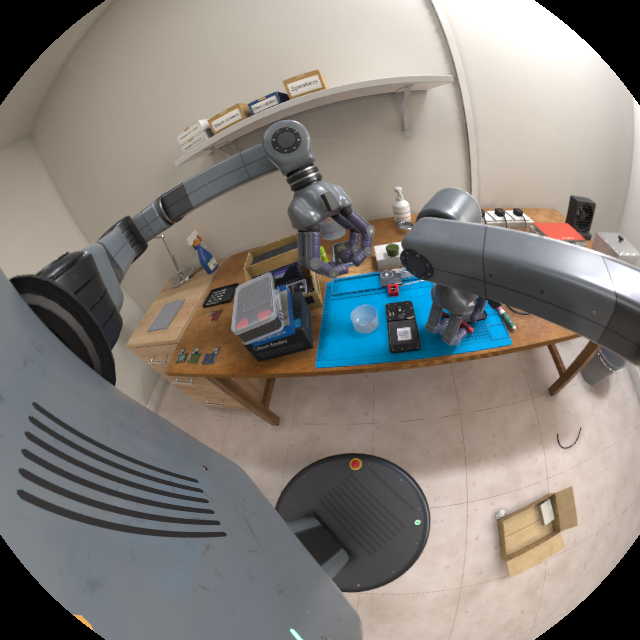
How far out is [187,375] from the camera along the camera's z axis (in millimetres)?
642

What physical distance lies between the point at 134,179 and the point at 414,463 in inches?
78.12

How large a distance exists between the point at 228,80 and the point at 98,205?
1.135 m

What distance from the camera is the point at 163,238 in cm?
100.6

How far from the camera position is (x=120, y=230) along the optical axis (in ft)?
1.097

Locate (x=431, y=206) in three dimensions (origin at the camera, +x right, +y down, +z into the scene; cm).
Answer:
(14.1, -14.3, 24.6)

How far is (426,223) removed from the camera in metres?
0.238

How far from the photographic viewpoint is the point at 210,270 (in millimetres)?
1040

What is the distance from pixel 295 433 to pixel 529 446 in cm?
124.7

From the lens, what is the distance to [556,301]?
122 mm

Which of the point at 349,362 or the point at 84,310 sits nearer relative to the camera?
the point at 84,310

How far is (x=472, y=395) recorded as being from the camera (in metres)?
0.978

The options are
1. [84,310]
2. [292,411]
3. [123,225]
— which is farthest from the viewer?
[292,411]

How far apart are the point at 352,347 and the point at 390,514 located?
63.4 cm

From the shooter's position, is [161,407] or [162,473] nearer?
[162,473]

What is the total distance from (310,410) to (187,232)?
118.7cm

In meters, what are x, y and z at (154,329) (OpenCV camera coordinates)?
(-0.769, 0.044, 0.888)

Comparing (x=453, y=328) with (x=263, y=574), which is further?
(x=453, y=328)

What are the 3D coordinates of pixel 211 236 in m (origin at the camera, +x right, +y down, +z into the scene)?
(-0.558, -0.430, 1.053)

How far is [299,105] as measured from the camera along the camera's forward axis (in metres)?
0.452

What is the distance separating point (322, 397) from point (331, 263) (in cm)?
98.5

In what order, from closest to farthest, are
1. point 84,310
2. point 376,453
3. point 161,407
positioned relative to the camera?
point 84,310
point 376,453
point 161,407

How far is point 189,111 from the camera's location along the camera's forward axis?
565 mm
